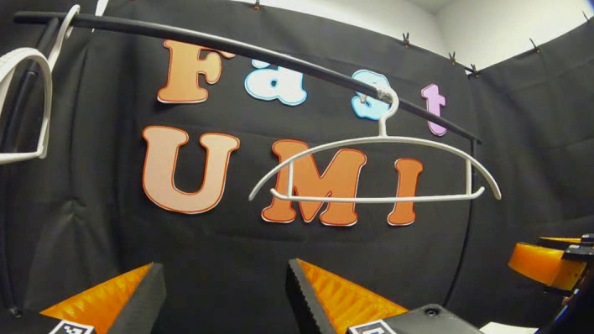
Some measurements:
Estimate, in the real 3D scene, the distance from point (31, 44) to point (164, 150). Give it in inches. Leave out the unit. 22.9
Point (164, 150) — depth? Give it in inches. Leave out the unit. 30.7
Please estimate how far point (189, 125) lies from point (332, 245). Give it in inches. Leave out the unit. 25.7
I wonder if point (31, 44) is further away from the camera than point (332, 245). No
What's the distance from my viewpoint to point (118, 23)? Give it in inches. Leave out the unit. 8.0
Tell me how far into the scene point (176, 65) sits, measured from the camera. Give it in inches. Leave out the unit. 32.1
